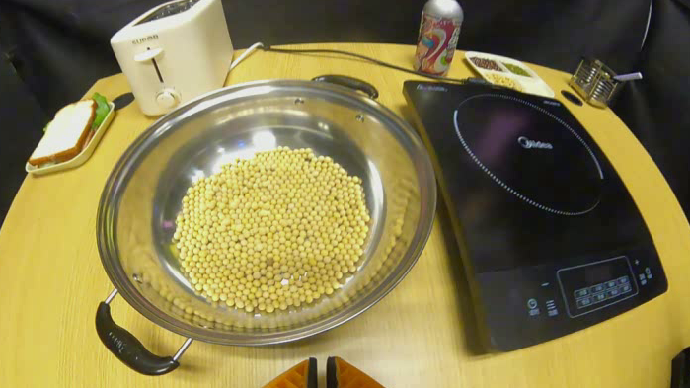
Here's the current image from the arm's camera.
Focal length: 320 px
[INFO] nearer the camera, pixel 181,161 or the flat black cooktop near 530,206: flat black cooktop near 530,206
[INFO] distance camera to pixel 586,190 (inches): 10.2
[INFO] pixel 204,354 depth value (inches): 7.8
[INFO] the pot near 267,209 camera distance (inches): 11.3
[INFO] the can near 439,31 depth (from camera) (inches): 15.7
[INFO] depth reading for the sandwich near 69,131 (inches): 12.8
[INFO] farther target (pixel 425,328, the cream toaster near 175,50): cream toaster near 175,50
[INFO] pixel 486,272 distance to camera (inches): 8.0
